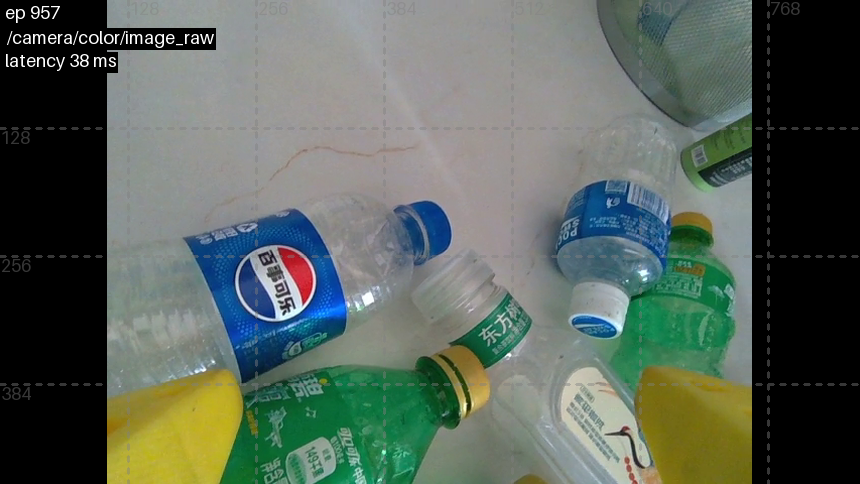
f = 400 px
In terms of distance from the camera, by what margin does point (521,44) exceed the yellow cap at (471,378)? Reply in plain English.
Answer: I'd say 16.9 centimetres.
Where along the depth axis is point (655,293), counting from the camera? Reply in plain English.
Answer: Roughly 24.6 centimetres.
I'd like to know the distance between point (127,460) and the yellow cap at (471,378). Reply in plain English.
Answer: It comes to 12.7 centimetres.
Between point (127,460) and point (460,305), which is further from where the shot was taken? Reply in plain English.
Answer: Point (460,305) is the more distant one.
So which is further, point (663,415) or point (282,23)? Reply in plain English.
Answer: I think point (282,23).
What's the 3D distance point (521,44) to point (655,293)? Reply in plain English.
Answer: It's about 23.0 centimetres.
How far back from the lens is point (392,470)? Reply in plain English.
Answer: Its depth is about 13.3 centimetres.
